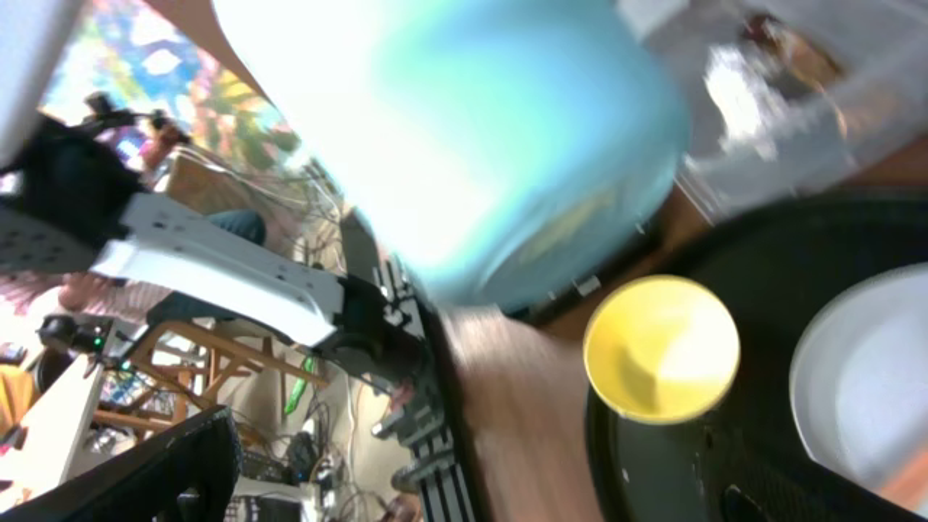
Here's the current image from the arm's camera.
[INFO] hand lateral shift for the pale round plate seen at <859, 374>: Right 0.278 m.
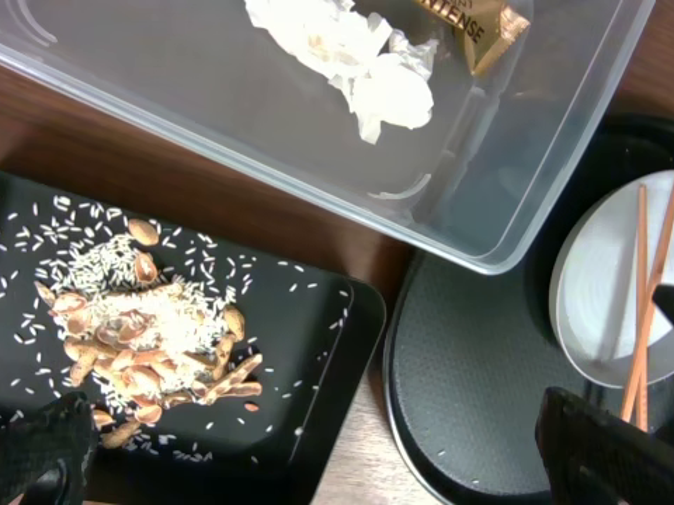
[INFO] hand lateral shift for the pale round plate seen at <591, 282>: Right 0.227 m.
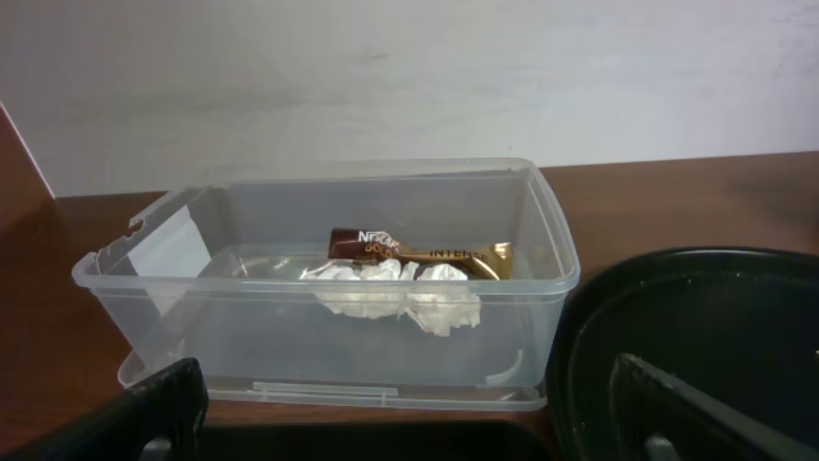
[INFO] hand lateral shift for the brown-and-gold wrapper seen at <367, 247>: Left 0.038 m.
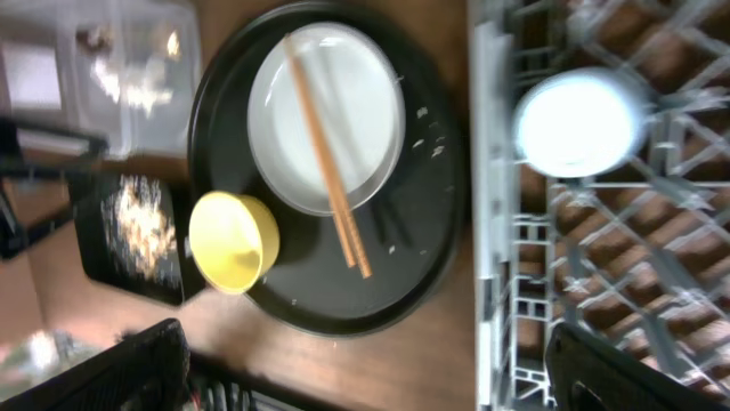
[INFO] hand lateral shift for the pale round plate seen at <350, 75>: Left 0.013 m.
